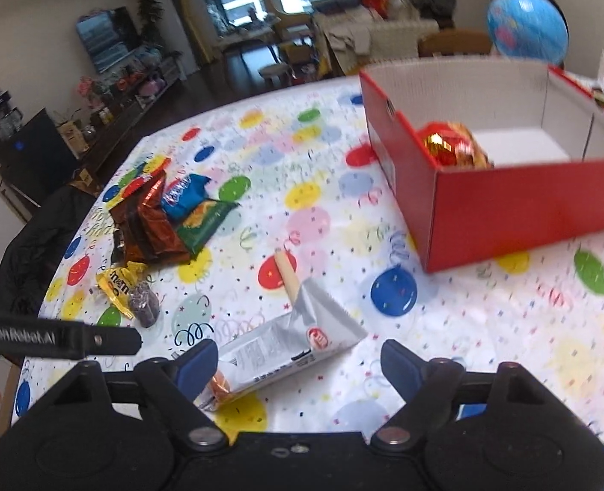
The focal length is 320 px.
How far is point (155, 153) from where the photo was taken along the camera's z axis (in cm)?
56.6

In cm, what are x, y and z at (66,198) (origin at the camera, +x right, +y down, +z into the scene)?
(-53.8, -12.0, 58.2)

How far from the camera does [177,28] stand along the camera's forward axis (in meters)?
3.586

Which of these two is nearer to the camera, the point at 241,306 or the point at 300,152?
the point at 241,306

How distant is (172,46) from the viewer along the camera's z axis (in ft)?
12.174

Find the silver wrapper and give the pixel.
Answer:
(291, 355)

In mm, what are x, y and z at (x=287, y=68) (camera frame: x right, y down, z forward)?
(-130, -1660, 2670)

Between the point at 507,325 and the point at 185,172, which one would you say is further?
the point at 185,172

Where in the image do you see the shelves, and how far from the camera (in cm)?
(132, 76), 297.7 cm

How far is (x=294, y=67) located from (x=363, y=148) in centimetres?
271.8

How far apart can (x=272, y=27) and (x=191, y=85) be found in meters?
1.263

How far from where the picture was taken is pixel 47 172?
1.711 m

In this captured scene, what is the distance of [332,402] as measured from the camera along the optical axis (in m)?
0.207

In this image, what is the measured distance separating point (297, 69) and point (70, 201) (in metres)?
2.531

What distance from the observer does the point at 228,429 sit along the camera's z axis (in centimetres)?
20.9

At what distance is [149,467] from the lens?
4.1 centimetres

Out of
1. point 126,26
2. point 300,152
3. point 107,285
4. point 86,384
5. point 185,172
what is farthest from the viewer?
point 126,26

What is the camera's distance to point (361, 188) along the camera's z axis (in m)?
0.348

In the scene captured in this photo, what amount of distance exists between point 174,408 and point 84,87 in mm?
3533
